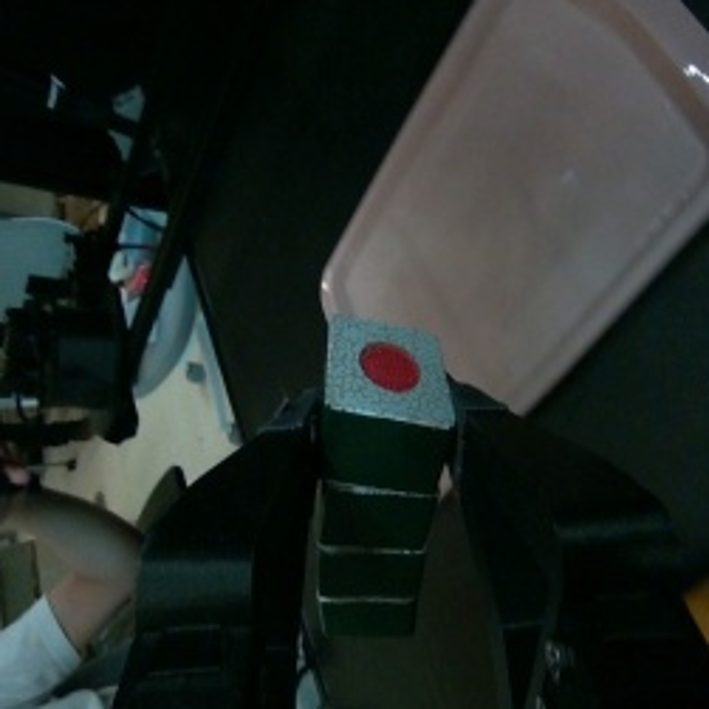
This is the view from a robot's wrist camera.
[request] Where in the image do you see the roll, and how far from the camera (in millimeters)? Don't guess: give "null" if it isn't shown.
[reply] null
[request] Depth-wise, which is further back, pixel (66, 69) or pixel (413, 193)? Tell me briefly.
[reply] My answer is pixel (66, 69).
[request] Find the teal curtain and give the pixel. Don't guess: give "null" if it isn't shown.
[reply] null
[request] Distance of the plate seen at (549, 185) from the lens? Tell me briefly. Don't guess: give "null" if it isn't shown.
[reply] It's roughly 215 mm from the lens.
